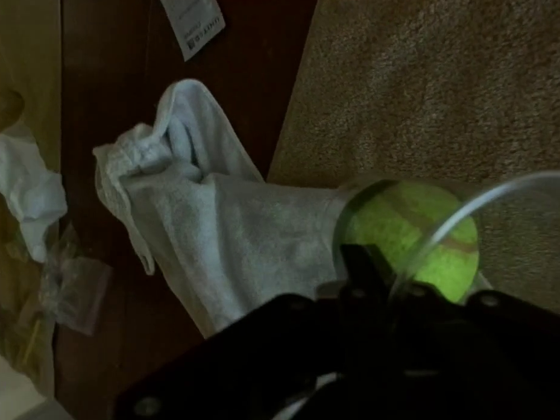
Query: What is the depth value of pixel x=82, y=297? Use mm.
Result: 672 millimetres.
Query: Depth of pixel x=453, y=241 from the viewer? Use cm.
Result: 17.1 centimetres.
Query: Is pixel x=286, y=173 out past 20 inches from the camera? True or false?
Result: False.
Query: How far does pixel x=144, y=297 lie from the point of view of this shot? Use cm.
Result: 61.2 centimetres.
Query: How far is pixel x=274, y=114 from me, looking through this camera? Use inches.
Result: 16.0 inches.
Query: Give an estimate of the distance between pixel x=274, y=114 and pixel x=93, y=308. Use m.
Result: 0.470 metres.
